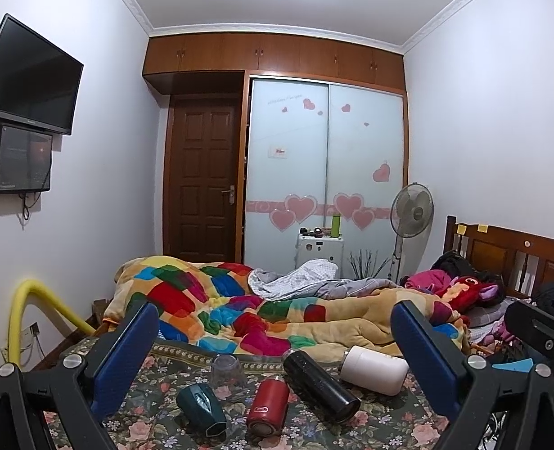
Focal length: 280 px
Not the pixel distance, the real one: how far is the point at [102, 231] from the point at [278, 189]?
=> about 146.2cm
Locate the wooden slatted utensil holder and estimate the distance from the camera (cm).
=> not in the image
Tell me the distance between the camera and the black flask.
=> about 44.1cm
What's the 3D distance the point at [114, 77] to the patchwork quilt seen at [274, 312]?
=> about 197.8cm
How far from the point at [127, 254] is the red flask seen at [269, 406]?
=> about 220.8cm
